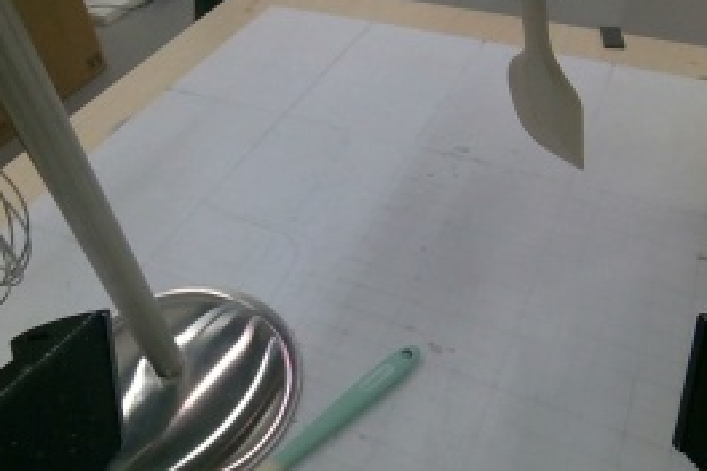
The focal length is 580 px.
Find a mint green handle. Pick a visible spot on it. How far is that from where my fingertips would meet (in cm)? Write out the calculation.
Where the fingertips would meet: pixel (390, 340), depth ≈ 11.4 cm
Mint green handle: pixel (381, 378), depth ≈ 33.3 cm
Forward = object depth − fingertip depth = 33.3 − 11.4 = 21.9 cm
Right of the fingertips ≈ 1.4 cm
Down from the fingertips ≈ 3.6 cm
Distance = √(forward² + right² + down²) = √(21.9² + 1.4² + 3.6²) = 22.2 cm
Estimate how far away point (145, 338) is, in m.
0.297
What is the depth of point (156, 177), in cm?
47.3
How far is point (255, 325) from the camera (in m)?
0.363
